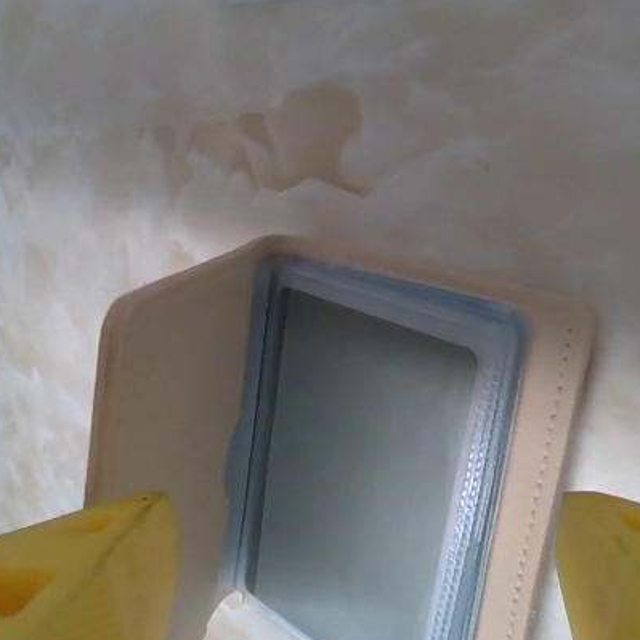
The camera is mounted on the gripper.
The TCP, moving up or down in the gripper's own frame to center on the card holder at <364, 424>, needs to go 0.9 inches down.
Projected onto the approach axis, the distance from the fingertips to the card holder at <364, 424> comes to 2.1 inches.
